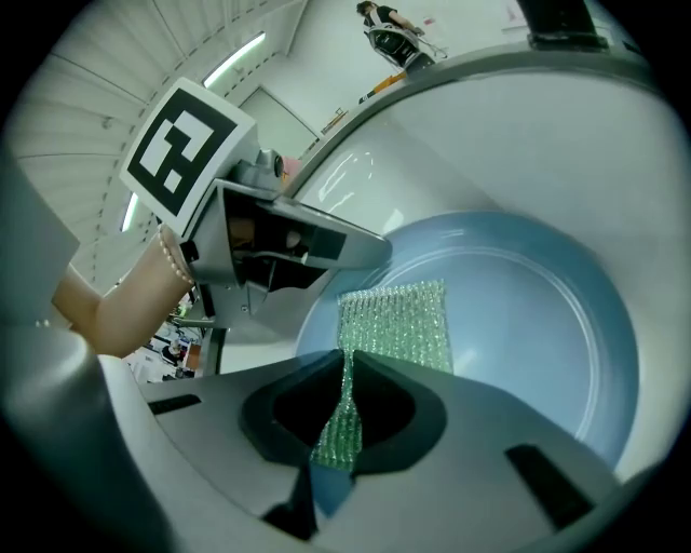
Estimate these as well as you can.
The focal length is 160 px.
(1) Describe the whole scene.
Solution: A gripper is pinching a glittery green scrubber over a blue plate that sits in a white basin. To the left, a person's arm wearing a beaded bracelet reaches toward another device that carries a black and white square marker. A person in dark clothes is in the background of a bright room with ceiling lights.
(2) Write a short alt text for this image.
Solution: A gripper holding a green glittery scrubber over a blue plate.
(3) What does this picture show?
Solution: It shows a fisheye view of a gripper holding a sparkly green scrubber against a blue plate in a white basin.
(4) Work out how far the green glittery scrubber seen at (398, 325) is from the camera's viewpoint. I need it in cm. Just the number.
Solution: 12
